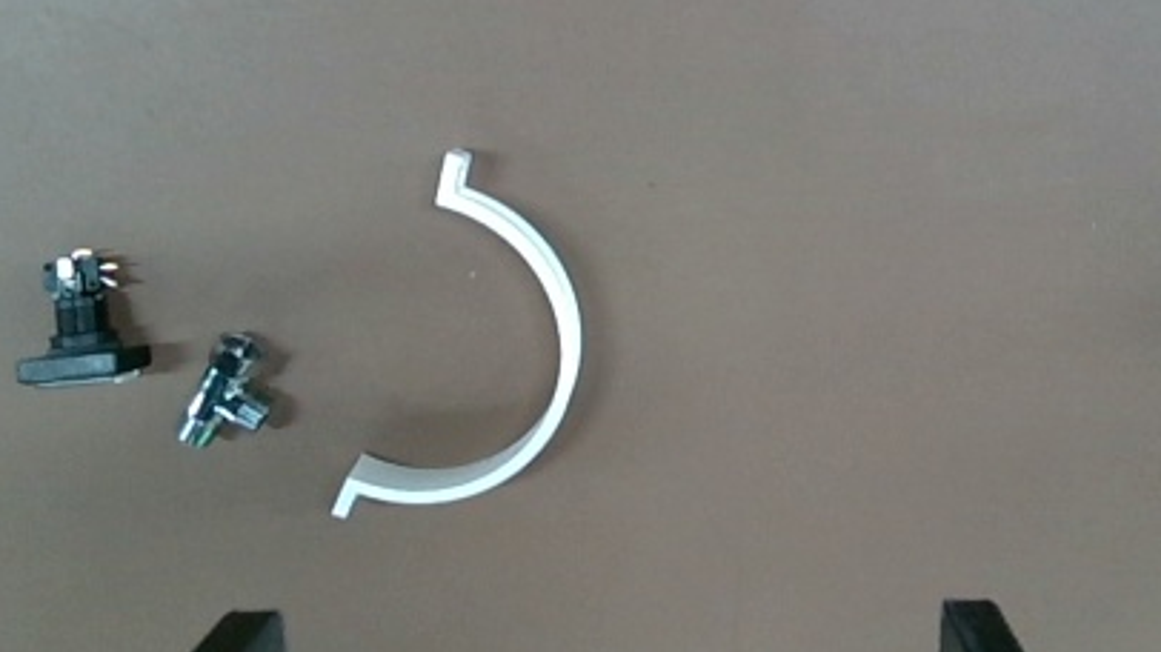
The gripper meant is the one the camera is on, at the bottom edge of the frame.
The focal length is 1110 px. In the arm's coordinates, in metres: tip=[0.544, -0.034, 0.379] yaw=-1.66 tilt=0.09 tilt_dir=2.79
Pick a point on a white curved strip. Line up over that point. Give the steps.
White curved strip: at (378, 478)
Going straight down, the gripper lands at: (686, 206)
Gap right in the picture ≈ -0.156 m
Gap up in the picture ≈ -0.132 m
Picture right, in the arm's axes = (cos(yaw), sin(yaw)) = (cos(-1.66), sin(-1.66)) = (-0.089, -0.996)
Picture up, in the arm's axes = (-sin(yaw), cos(yaw)) = (0.996, -0.089)
Move = gap right * picture right + gap up * picture up = -0.156 * (-0.089, -0.996) + (-0.132) * (0.996, -0.089) = (-0.118, 0.167) m
Target = tip + move = (0.544, -0.034) + (-0.118, 0.167) = (0.426, 0.133) m
Length of the move = sqrt((-0.118)^2 + 0.167^2) = 0.204 m
Lined up before the move (within 0.02 m)? 0.204 >= 0.02, so no
